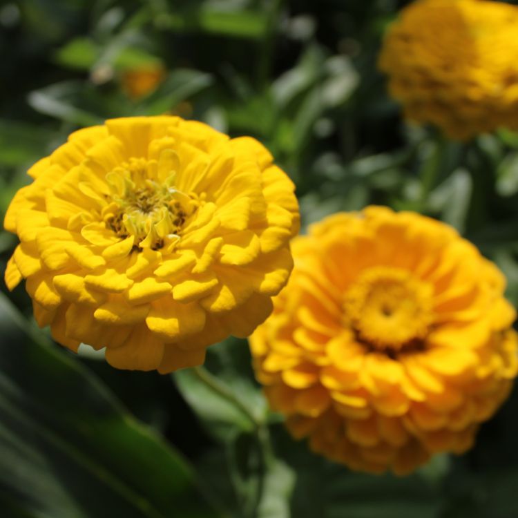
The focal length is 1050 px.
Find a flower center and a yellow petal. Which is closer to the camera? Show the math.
Flower center: pixel (146, 205), depth ≈ 31.2 cm
Yellow petal: pixel (175, 319), depth ≈ 28.0 cm
Comparison: 28.0 < 31.2
Answer: yellow petal
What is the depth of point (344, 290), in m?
0.38
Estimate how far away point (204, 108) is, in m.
0.46
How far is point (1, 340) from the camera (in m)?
0.34
